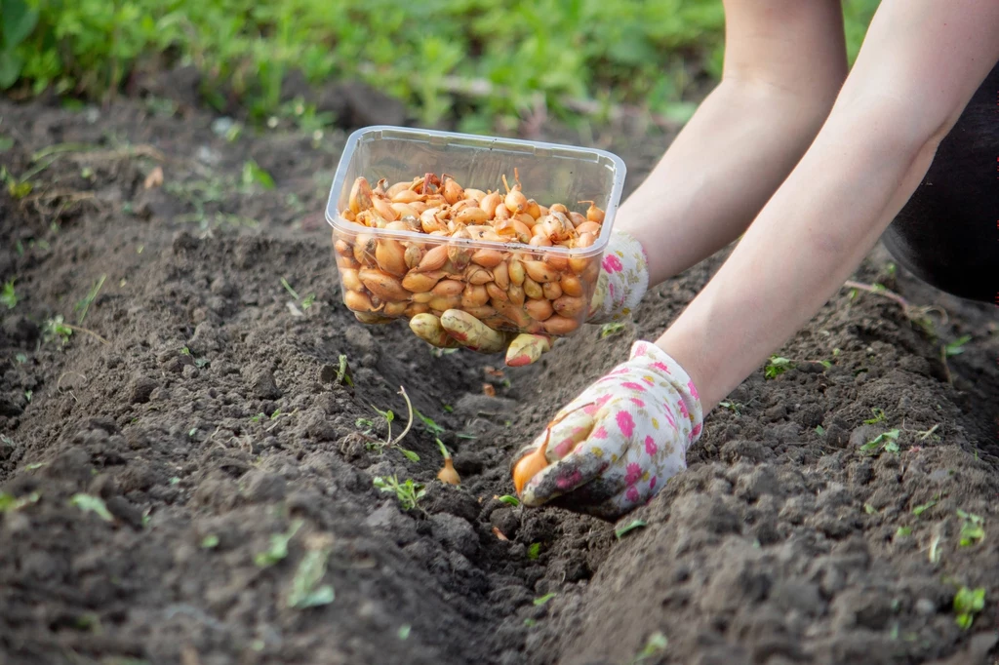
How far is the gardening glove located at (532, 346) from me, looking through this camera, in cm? 87.8cm
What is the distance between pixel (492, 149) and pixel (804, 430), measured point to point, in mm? 279mm
